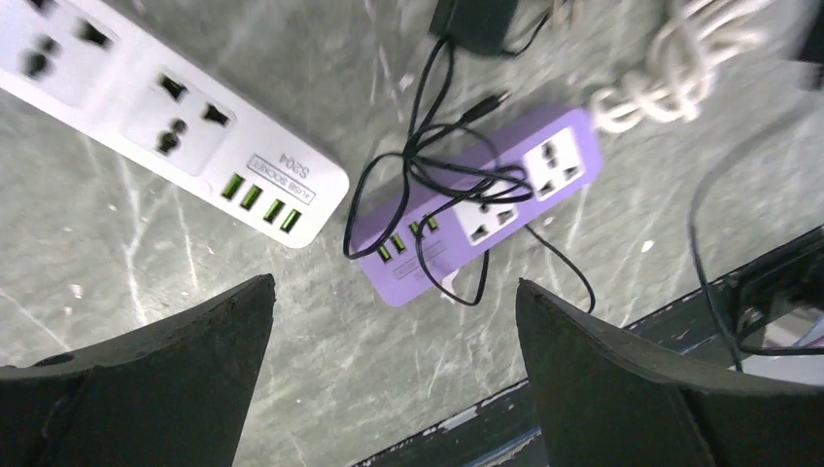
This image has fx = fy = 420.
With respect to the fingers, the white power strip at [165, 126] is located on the left.
